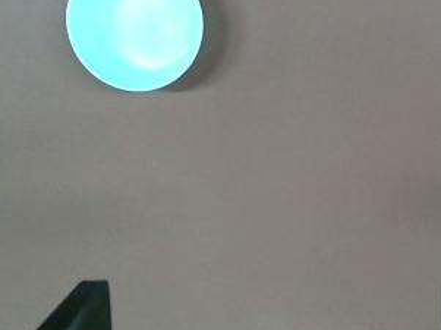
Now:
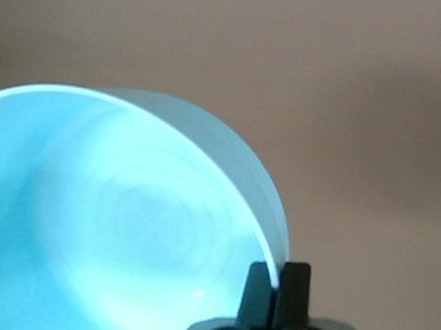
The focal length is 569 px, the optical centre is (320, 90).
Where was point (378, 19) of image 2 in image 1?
out of view
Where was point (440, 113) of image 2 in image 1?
[318, 34]
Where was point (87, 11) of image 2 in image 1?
out of view
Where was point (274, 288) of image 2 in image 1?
on the gripper
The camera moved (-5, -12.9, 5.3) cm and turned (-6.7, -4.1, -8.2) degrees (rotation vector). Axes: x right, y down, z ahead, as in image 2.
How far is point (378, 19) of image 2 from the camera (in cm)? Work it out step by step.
In image 1: out of view, so can't triangulate
Estimated depth ≈ 44.8 cm
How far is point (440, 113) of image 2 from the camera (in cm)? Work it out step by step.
In image 1: (318, 34)
Lens distortion: small
Corrected for the turn = (318, 34) rotated by (6.7, 4.1, 8.2) degrees = (372, -31)
Shift in y = -31 - 113 = -144 px
Pixels from centre = -31 - 90 = -121 px
Depth = (focal length · move down - pixels from centre · move ahead) / shift = (569 · (-12.9) - (-121) · 5.3) / (-144) = (-7340.1 - (-641.3)) / (-144) = -6698.8 / (-144) = 46.5 cm
